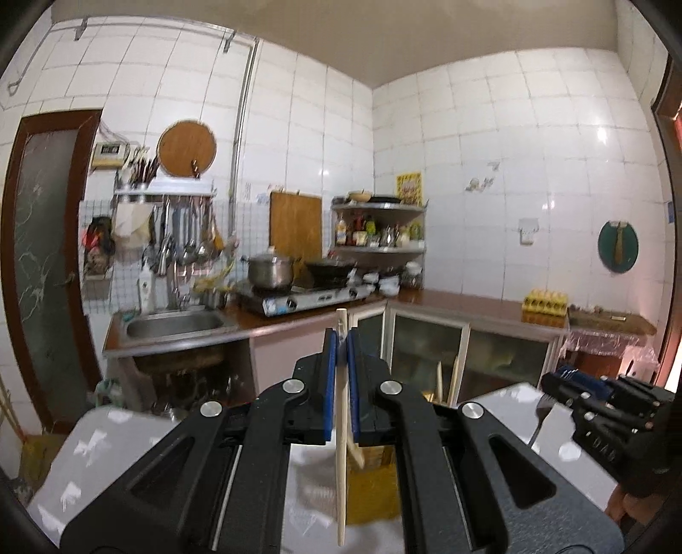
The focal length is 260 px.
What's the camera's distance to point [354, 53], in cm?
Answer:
Around 165.4 cm
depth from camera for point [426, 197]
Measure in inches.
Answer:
Around 79.5 in
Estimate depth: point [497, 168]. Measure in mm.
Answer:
Around 1556 mm
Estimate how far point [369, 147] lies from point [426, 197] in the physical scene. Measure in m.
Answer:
Around 0.773 m
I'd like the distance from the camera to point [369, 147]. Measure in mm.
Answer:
Around 2313 mm
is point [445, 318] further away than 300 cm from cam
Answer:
No
